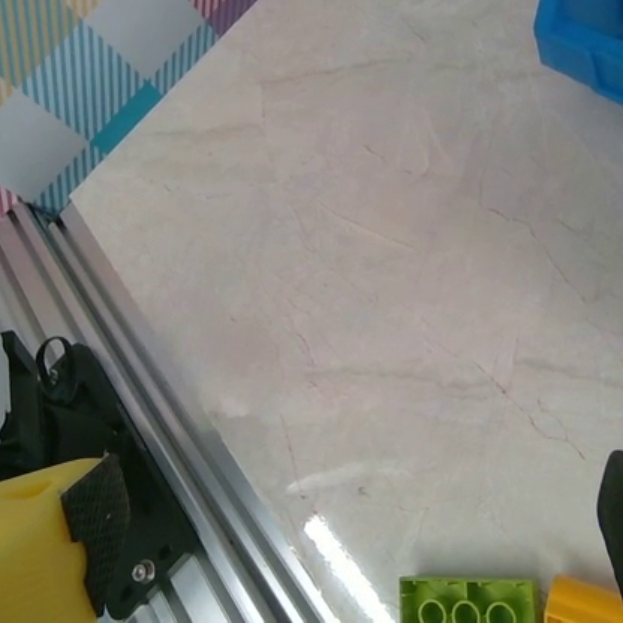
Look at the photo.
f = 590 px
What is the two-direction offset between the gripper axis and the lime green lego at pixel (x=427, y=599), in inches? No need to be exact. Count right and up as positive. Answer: [+1, -8]
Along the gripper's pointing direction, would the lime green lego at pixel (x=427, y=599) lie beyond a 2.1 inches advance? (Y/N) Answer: Y
